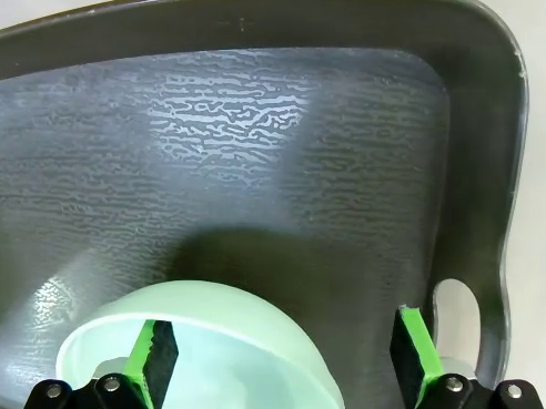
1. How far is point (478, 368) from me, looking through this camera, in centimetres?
13.9
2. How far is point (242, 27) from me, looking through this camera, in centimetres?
11.8
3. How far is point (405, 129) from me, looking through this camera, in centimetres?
13.5
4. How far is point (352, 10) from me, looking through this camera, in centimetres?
10.6
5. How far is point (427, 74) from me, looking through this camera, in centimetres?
12.6
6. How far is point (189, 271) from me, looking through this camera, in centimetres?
16.8
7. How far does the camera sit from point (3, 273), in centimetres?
18.7
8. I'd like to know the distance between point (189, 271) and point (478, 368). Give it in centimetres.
12.8
